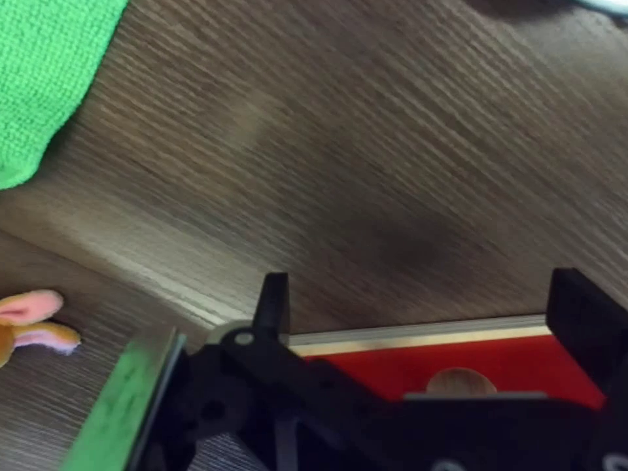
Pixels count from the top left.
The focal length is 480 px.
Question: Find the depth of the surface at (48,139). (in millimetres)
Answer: ~170 mm

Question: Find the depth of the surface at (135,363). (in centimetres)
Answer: ~10.5 cm

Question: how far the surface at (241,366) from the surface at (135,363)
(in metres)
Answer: ~0.022 m

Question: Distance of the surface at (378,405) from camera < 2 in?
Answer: no

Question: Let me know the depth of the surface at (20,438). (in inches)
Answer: ~9.9 in

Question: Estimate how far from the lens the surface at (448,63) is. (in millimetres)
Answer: ~168 mm

